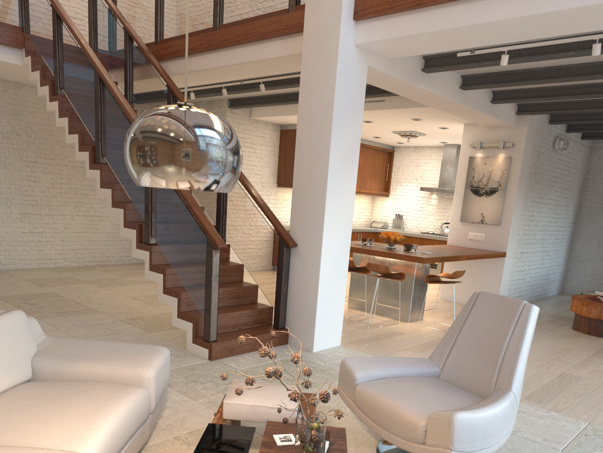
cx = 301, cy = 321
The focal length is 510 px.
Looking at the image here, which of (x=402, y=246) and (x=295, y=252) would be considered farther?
(x=402, y=246)

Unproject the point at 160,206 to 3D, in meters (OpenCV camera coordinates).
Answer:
(-1.37, -1.12, 4.97)

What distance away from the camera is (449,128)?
873 cm

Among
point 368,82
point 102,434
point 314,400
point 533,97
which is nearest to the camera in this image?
point 314,400

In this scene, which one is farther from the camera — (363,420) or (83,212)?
(83,212)

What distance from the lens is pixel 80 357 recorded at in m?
2.99

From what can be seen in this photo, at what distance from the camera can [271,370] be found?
1.90 metres

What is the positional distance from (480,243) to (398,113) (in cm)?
236

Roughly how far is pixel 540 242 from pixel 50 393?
849cm

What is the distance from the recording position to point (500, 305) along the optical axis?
3.19 metres

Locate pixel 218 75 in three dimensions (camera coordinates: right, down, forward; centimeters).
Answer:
(-102, -302, 628)

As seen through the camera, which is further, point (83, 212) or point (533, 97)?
point (83, 212)

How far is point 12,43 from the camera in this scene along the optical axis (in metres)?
6.38

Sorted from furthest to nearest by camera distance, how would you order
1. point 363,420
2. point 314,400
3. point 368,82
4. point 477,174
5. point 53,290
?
point 477,174 > point 53,290 > point 368,82 > point 363,420 > point 314,400

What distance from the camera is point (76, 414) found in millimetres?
2399

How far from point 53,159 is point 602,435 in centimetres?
859

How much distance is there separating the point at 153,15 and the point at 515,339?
6.30 m

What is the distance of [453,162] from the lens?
1077 centimetres

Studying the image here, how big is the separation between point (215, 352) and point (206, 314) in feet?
1.17

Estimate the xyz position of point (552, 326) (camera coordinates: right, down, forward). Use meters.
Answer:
(3.54, 0.06, 7.25)

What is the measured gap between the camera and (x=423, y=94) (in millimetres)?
5889

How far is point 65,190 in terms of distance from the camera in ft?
28.5

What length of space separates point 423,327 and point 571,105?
3.69m
